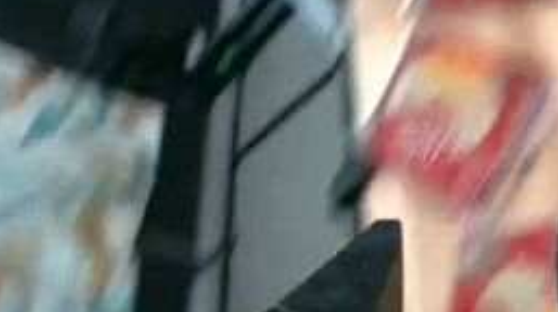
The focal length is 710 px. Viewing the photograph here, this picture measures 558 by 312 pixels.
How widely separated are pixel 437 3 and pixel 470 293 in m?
0.245

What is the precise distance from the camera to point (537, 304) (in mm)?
354

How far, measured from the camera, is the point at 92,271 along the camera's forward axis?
2383mm

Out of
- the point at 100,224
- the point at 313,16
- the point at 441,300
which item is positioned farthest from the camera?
the point at 100,224

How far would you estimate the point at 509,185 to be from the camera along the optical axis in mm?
417

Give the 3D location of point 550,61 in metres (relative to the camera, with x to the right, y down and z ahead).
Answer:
(0.171, -0.059, 0.421)

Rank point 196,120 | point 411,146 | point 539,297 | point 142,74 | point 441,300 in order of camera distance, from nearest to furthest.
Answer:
point 539,297
point 441,300
point 411,146
point 142,74
point 196,120

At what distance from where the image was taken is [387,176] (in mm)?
528

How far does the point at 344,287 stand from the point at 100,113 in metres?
2.694

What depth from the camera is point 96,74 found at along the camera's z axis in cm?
85.4

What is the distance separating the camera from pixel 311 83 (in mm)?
2519

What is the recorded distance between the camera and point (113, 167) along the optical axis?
2.621 m

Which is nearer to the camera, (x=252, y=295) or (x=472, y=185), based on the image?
(x=472, y=185)

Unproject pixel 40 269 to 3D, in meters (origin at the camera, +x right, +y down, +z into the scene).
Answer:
(-0.700, 0.339, 2.288)

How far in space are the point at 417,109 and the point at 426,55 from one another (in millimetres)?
47

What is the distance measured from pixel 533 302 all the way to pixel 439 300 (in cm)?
8.7

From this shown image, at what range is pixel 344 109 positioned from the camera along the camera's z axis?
0.621m

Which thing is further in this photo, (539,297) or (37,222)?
(37,222)

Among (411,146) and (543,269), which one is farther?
(411,146)

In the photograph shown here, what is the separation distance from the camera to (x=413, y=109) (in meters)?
0.504

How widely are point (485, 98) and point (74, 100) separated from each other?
7.761ft

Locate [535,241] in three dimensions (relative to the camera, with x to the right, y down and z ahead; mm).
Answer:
(140, 47, 370)

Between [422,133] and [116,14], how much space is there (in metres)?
0.478
